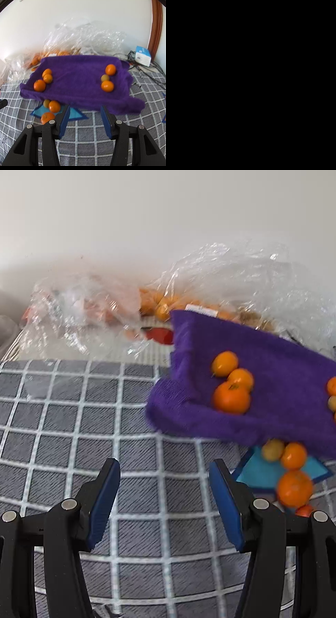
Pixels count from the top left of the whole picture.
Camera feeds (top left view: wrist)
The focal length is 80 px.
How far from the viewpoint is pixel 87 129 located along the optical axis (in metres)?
0.159

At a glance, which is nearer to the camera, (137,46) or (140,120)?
(140,120)

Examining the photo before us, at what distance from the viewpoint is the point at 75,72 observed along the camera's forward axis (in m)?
0.290

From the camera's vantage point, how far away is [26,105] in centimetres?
21.2

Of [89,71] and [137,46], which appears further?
[137,46]

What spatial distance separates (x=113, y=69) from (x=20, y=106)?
351 millimetres

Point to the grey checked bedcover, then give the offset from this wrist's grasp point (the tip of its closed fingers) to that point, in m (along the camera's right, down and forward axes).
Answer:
[86, 133], offset (0.003, 0.070, 0.026)

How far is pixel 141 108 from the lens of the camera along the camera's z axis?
148 millimetres

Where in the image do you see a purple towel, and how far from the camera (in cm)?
(76, 79), 26.4 cm

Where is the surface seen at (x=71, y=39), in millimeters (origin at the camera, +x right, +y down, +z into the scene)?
(-59, -225, 364)

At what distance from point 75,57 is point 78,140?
0.295 meters

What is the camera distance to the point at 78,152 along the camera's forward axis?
11.9 cm

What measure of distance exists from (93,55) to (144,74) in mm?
237

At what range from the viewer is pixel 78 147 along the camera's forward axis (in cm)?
12.9

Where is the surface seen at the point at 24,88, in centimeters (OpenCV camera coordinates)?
(-19.9, 1.7, 21.5)

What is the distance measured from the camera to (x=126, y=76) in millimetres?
207

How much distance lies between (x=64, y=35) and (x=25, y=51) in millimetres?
326

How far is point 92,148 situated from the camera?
125 millimetres

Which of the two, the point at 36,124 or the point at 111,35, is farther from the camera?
the point at 111,35
